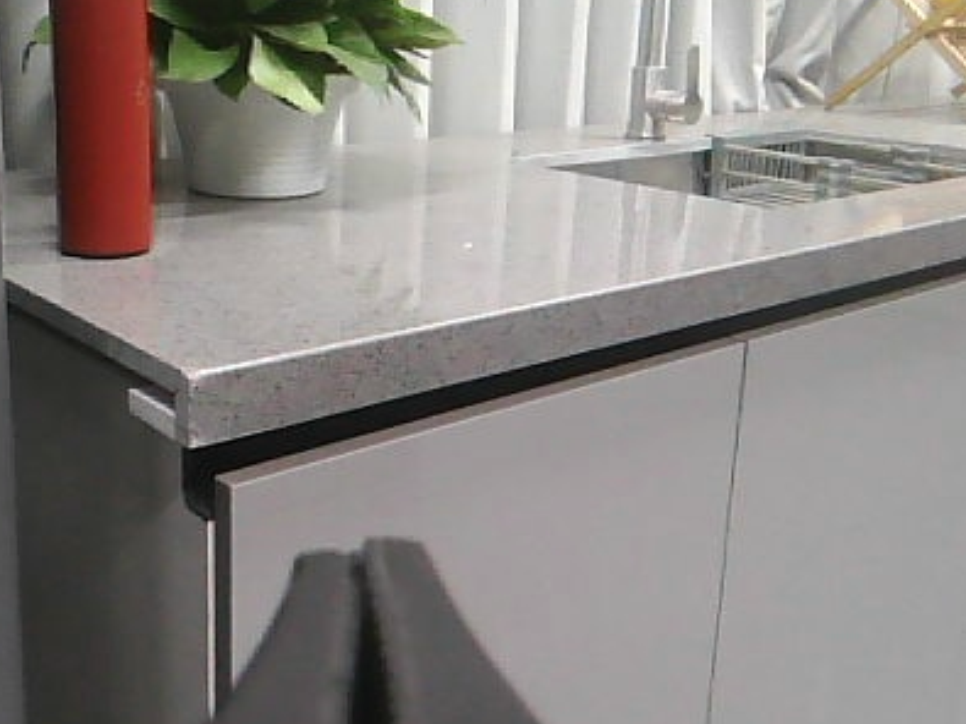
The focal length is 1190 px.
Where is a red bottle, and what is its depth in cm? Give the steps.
Location: (101, 62)
Endpoints: (53, 88), (151, 84)
Size in pixels = √((151 - 53)² + (88 - 84)²) = 98 px
Real size ≈ 6.6 cm
Depth = focal length × real size / size in pixels = 1190 × 6.6 / 98 = 80.1 cm
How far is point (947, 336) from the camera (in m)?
1.13
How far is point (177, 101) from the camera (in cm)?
108.5
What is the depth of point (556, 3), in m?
1.60
